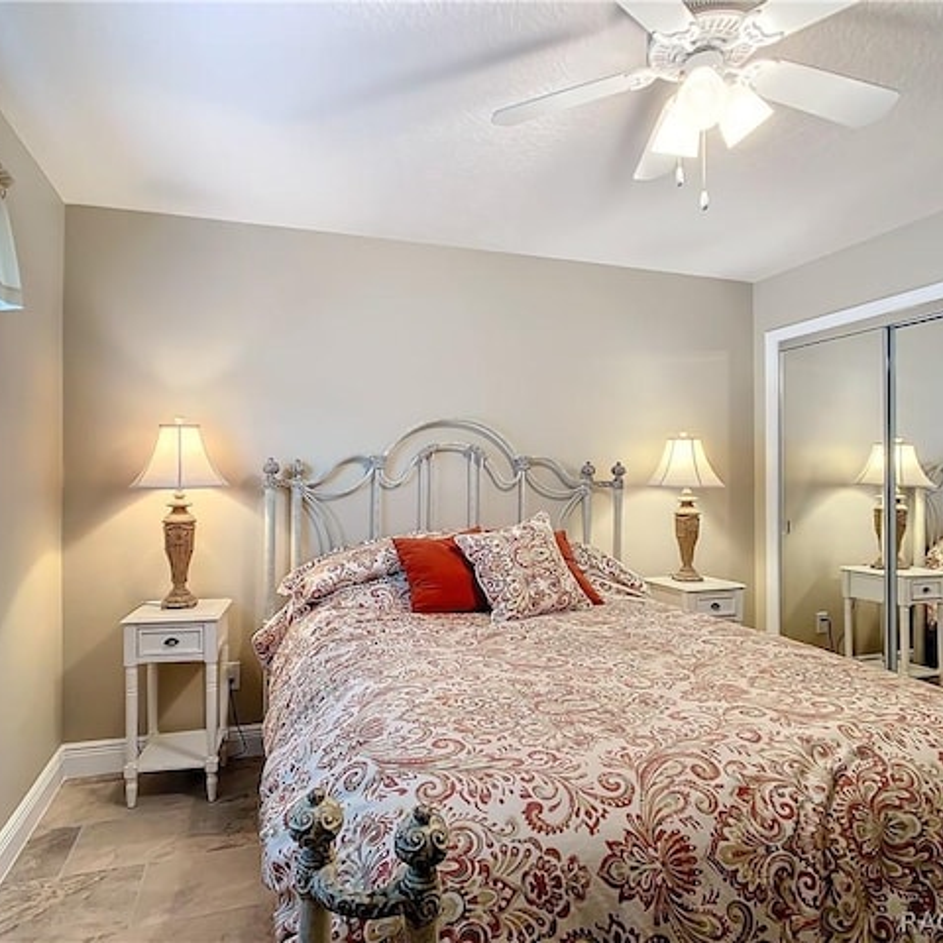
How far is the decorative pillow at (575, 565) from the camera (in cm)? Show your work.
Edge pixels: (556, 531), (597, 605)
Physical size ~ 36.8 cm
Size in pixels = sqrt((597 - 556)**2 + (605 - 531)**2) = 85 px
Focal length ~ 630 px
Distance = focal length * physical size / size in pixels = 630 * 36.8 / 85 = 272.8 cm
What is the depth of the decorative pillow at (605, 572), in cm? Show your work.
Edge pixels: (572, 546), (646, 593)
Physical size ~ 41.2 cm
Size in pixels = sqrt((646 - 572)**2 + (593 - 546)**2) = 88 px
Distance = focal length * physical size / size in pixels = 630 * 41.2 / 88 = 295.0 cm
